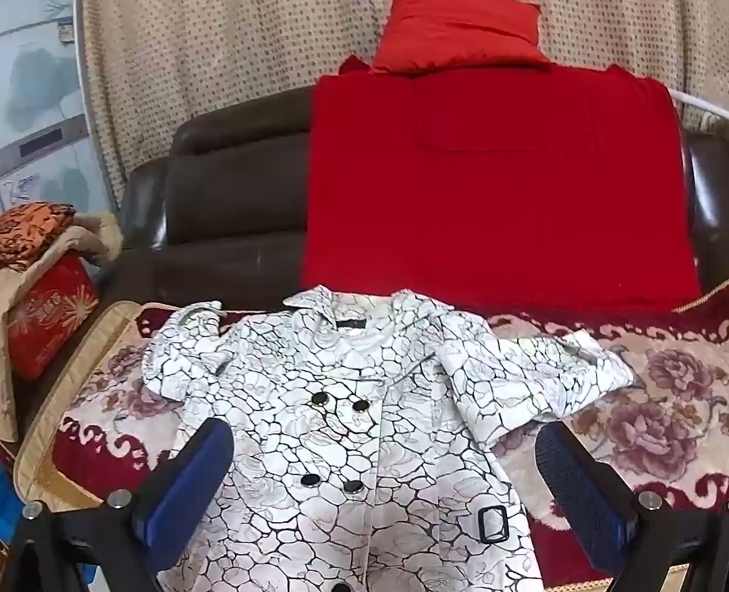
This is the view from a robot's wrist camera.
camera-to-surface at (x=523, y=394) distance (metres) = 0.335
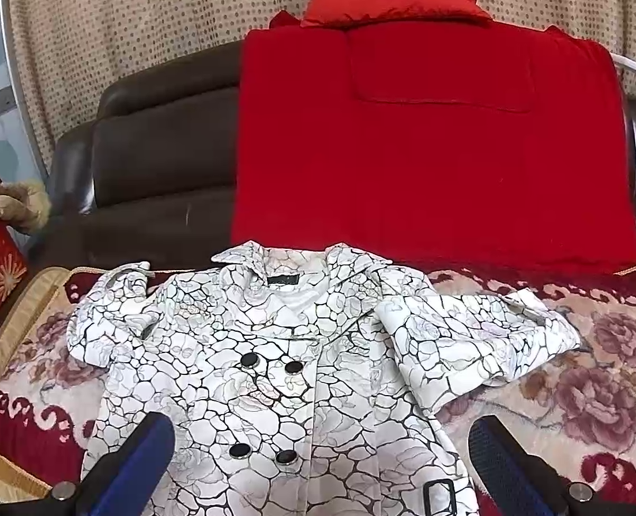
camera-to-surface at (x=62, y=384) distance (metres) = 0.435
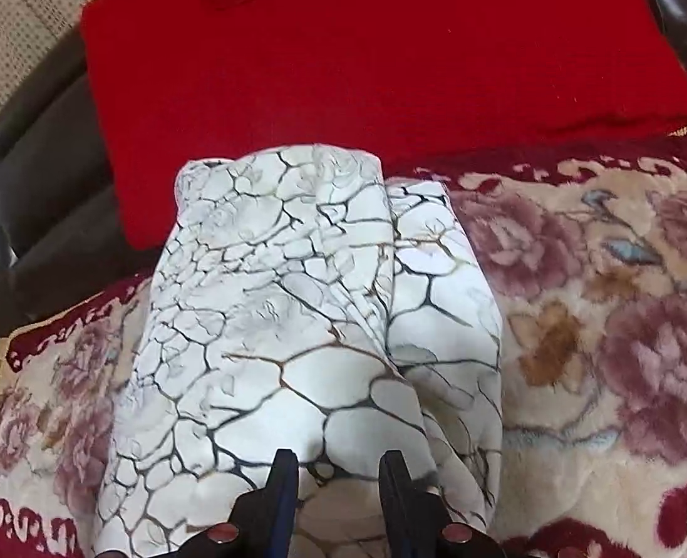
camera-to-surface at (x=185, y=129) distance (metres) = 0.486
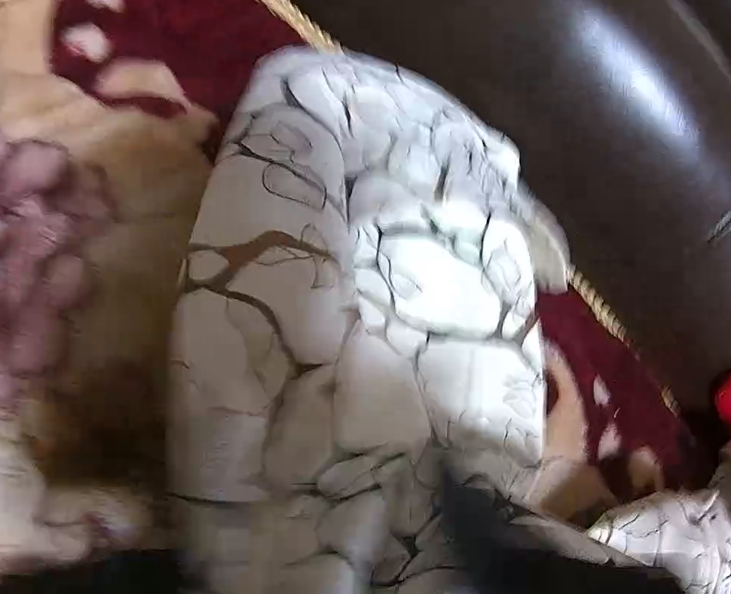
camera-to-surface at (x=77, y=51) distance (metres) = 0.145
